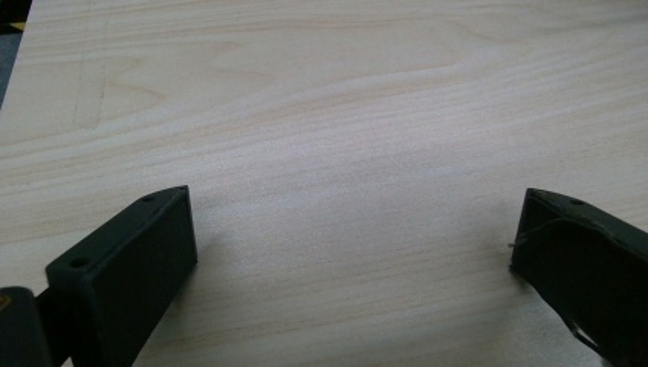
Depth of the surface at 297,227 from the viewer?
roughly 107mm
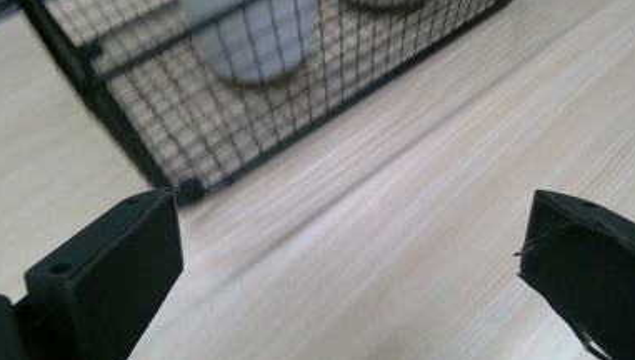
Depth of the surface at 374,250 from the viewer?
roughly 193mm
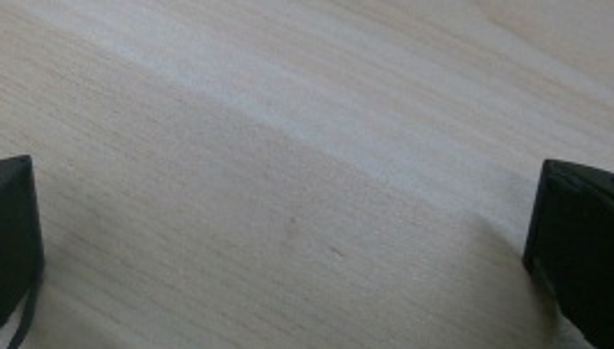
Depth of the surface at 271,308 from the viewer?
roughly 96mm
